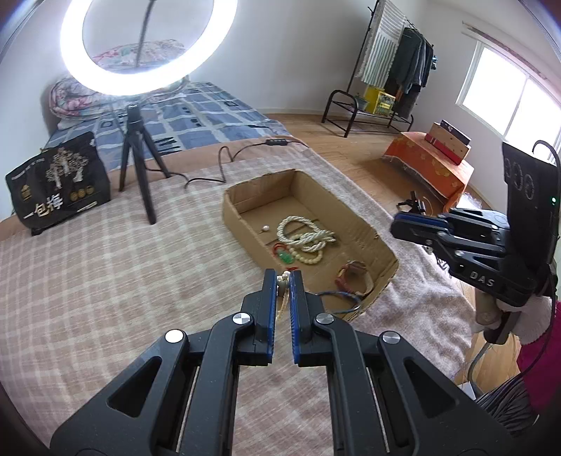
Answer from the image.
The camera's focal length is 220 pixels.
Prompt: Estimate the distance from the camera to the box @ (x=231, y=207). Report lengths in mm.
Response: Somewhere near 296 mm.

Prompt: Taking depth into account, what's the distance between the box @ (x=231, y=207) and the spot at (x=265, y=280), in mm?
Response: Roughly 207 mm.

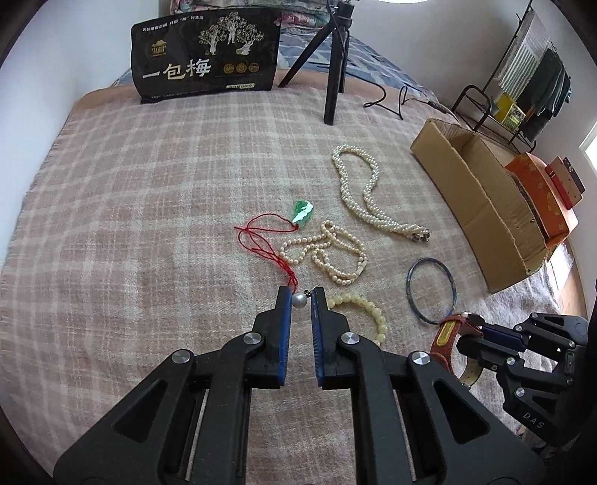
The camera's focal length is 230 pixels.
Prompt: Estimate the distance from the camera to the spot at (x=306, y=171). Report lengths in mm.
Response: Somewhere near 240 mm.

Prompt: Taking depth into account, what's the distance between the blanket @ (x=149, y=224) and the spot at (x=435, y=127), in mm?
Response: Roughly 353 mm.

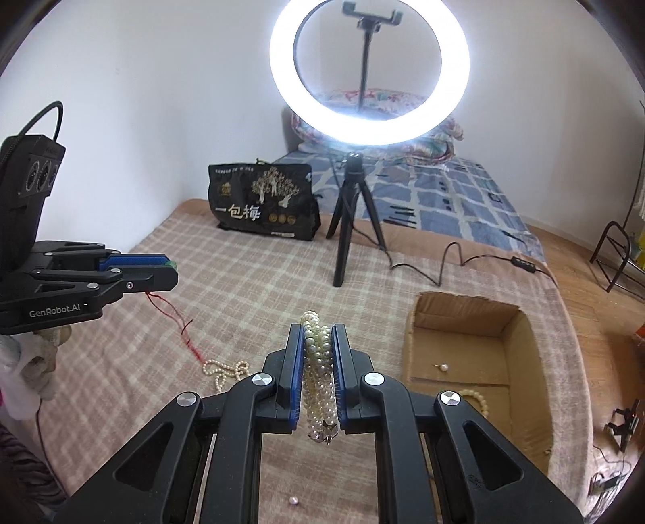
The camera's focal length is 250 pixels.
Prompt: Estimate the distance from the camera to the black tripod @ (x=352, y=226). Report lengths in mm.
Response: Somewhere near 367 mm.

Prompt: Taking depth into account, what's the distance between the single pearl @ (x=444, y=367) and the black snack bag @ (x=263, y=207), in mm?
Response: Roughly 406 mm.

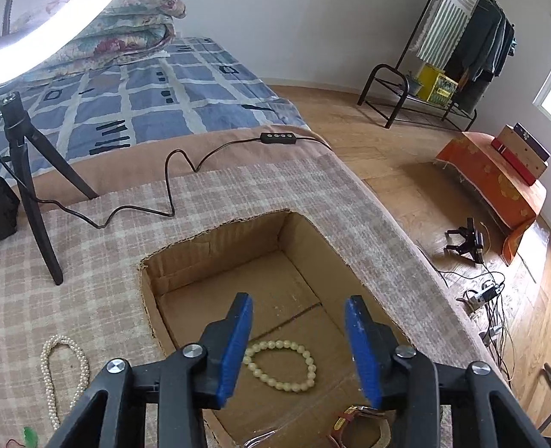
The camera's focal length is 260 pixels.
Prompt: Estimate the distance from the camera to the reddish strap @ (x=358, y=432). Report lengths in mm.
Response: Somewhere near 176 mm.

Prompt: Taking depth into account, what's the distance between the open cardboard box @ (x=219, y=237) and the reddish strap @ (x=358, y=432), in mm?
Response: Roughly 226 mm.

